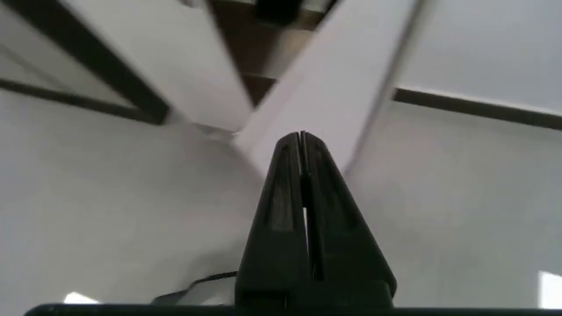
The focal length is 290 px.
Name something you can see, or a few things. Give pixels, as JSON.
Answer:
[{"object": "white door panel", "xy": [352, 79]}]

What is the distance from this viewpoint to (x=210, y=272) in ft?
3.226

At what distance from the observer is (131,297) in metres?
1.003
